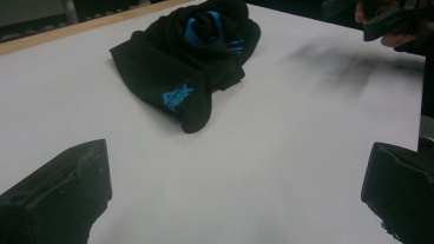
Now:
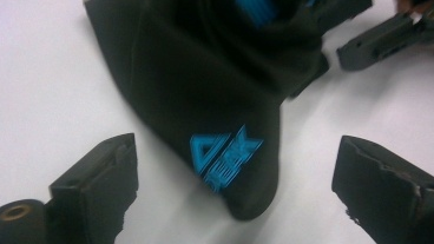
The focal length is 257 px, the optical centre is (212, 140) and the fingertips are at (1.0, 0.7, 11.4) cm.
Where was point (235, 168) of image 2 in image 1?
[182, 98]
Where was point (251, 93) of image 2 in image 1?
[189, 70]
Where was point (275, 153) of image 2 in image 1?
[203, 97]
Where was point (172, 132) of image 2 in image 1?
[154, 95]
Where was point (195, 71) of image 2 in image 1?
[164, 66]
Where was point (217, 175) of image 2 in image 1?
[174, 102]
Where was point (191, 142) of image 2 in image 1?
[163, 95]
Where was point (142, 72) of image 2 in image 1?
[140, 73]
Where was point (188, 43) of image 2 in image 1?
[161, 54]
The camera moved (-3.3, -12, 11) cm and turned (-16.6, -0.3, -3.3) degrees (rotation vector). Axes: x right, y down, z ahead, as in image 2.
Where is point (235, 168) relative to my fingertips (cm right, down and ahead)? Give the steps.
Same point in image 1: (182, 98)
Lens distortion: small
With the camera's turn undone = (182, 98) rotated by (16.6, 0.3, 3.3) degrees = (186, 14)
Shift in y = 14 − 168 = -154 px
Pixels from centre = 14 − 140 = -126 px
Depth = (focal length × move down − pixels from centre × move ahead) ÷ shift = (257 × (-12) − (-126) × 11) ÷ (-154) = (-3084 − (-1386)) ÷ (-154) = -1698 ÷ (-154) = 11.0 cm
Right of the camera = (x − centre x) × depth ÷ focal length = (235 − 212) × 11.0 ÷ 257 = 1.0 cm
Down from the camera = (y − centre y) × depth ÷ focal length = (168 − 140) × 11.0 ÷ 257 = 1.2 cm
From the fingertips = (right, down, depth) − fingertips = (1.0, 1.2, 11.0) − (1.0, 0.7, 11.4) = (0.0, 0.5, -0.4) cm
Would the fingertips close on that exact spot? yes
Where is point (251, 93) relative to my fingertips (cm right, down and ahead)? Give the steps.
Same point in image 1: (189, 70)
Lens distortion: small
With the camera's turn undone = (189, 70) rotated by (16.6, 0.3, 3.3) degrees = (194, -21)
Shift in y = -21 − 93 = -114 px
Pixels from centre = -21 − 140 = -161 px
Depth = (focal length × move down − pixels from centre × move ahead) ÷ shift = (257 × (-12) − (-161) × 11) ÷ (-114) = (-3084 − (-1771)) ÷ (-114) = -1313 ÷ (-114) = 11.5 cm
Right of the camera = (x − centre x) × depth ÷ focal length = (251 − 212) × 11.5 ÷ 257 = 1.7 cm
Down from the camera = (y − centre y) × depth ÷ focal length = (93 − 140) × 11.5 ÷ 257 = -2.1 cm
From the fingertips = (right, down, depth) − fingertips = (1.7, -2.1, 11.5) − (1.0, 0.7, 11.4) = (0.7, -2.8, 0.1) cm
Would the fingertips close on that exact spot? no
